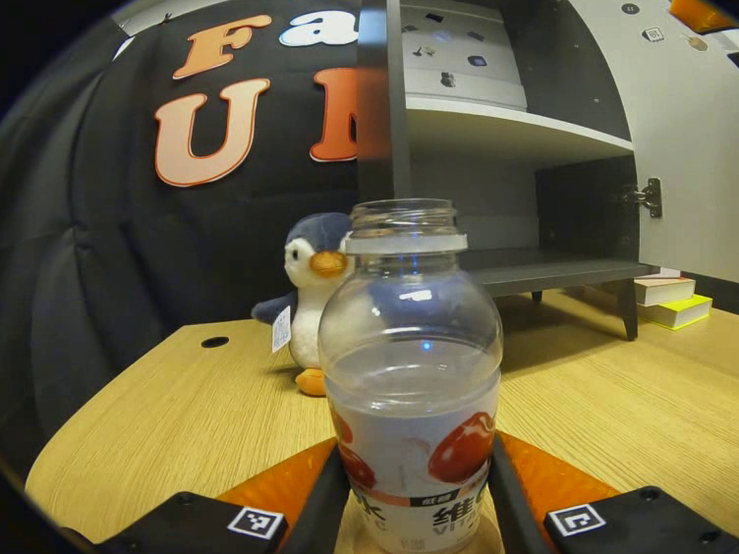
| range the spot at (x=682, y=348) to the spot at (x=359, y=467) (m) | 0.427 |
| closest between the spot at (x=146, y=296) and the spot at (x=661, y=164) | spot at (x=661, y=164) |
| the spot at (x=661, y=164) to the spot at (x=483, y=233) straight line (m) | 0.300 |
| depth at the spot at (x=453, y=335) (m) | 0.093 |
| measured distance the spot at (x=496, y=173) to the spot at (x=453, y=335) (m) | 0.455 |
